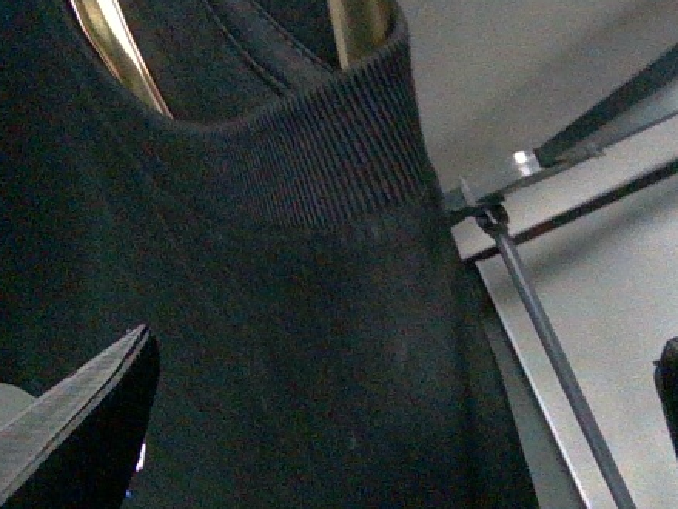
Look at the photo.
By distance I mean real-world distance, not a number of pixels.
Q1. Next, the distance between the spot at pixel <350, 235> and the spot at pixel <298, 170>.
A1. 1.4 cm

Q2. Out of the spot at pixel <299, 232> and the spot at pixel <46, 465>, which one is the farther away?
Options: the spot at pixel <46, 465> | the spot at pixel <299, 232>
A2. the spot at pixel <299, 232>

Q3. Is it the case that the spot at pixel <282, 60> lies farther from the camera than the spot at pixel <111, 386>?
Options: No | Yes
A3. Yes

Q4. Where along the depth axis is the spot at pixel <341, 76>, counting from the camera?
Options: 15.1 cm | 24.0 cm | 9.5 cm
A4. 9.5 cm

